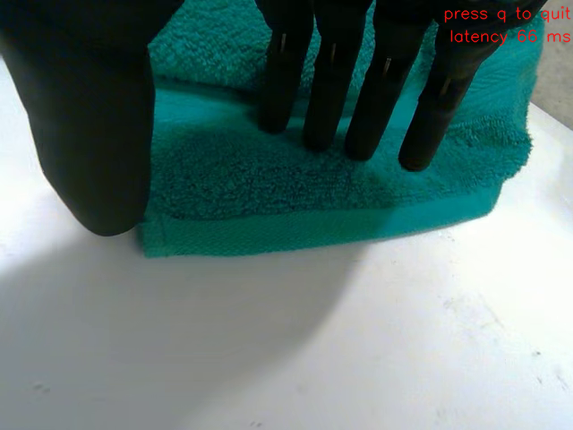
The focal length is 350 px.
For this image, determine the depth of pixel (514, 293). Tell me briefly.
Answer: It's roughly 17 centimeters from the lens.
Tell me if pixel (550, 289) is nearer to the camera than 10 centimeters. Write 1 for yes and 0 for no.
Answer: 0
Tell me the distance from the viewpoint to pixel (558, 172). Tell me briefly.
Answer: About 34 centimeters from the camera.
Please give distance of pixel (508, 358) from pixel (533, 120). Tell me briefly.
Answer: They're about 45 centimeters apart.
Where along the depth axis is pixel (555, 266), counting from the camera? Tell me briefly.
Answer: Looks like 21 centimeters.
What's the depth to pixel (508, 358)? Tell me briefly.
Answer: It's about 14 centimeters away.
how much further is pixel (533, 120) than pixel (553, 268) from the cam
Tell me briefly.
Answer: 27 centimeters, approximately.
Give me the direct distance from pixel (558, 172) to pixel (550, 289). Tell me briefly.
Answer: It's about 21 centimeters.
